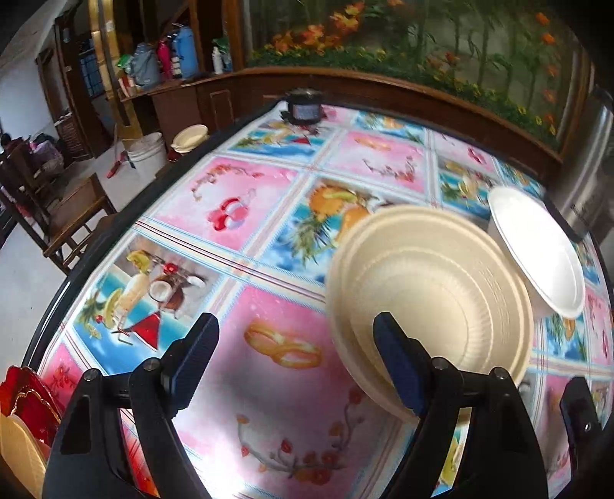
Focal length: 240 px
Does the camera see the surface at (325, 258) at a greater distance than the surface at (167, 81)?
no
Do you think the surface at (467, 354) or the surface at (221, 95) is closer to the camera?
the surface at (467, 354)
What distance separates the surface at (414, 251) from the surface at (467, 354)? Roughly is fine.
about 0.09 metres
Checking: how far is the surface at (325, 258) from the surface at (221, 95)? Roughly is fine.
about 1.29 metres
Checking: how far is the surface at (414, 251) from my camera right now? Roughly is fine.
about 0.16 metres
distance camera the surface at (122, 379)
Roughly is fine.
about 0.06 metres
